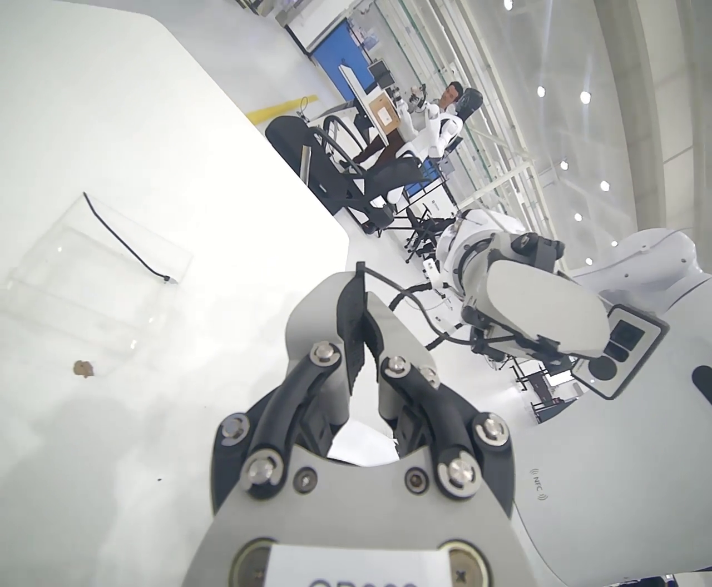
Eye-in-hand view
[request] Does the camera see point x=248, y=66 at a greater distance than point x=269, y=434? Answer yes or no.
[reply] Yes
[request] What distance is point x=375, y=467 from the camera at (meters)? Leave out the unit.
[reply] 0.061
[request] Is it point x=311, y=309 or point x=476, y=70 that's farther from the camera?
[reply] point x=476, y=70
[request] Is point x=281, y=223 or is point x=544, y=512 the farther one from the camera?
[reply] point x=281, y=223
